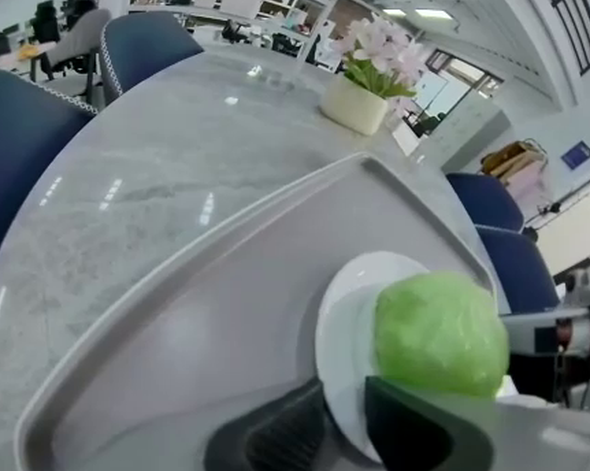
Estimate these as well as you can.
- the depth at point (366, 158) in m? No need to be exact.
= 0.25
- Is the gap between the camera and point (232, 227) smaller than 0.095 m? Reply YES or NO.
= NO.
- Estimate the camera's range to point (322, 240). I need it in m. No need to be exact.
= 0.17
